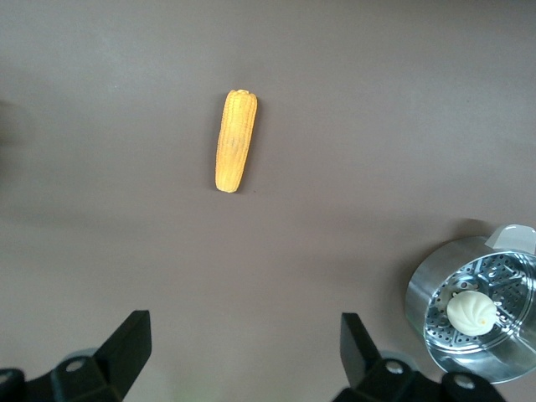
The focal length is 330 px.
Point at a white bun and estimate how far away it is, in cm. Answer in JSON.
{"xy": [472, 312], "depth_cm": 54.2}
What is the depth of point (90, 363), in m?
0.11
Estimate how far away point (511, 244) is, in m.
0.49
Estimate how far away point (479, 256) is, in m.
0.49
